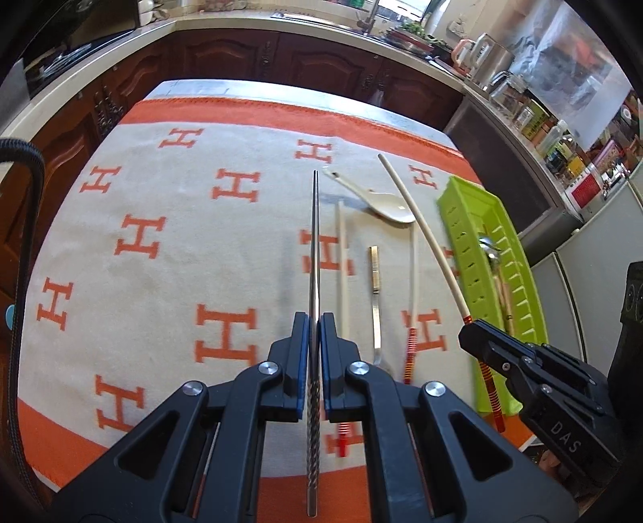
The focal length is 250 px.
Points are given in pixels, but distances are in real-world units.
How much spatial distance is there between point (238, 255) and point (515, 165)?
32.48 inches

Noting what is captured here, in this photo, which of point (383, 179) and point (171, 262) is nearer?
point (171, 262)

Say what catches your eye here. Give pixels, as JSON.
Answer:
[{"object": "metal chopstick", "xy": [315, 248]}]

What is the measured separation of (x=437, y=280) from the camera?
0.795ft

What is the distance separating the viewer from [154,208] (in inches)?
7.82

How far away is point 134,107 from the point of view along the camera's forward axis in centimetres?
27.4

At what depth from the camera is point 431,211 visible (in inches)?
11.88

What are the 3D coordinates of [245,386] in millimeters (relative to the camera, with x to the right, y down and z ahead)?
(-22, 43, 69)

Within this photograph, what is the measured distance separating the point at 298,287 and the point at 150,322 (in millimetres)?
123

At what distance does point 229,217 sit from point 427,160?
0.344m

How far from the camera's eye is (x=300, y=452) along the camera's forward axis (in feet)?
0.433

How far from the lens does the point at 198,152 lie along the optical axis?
0.249 m

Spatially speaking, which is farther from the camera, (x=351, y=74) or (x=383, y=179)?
(x=351, y=74)

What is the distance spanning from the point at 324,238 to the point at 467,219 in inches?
6.79

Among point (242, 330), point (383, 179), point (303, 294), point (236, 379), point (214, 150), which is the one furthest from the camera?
point (383, 179)

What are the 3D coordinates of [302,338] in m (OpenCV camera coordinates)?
(-0.005, 0.036, 0.099)

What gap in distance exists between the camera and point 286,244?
0.217m

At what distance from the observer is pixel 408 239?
0.854 ft
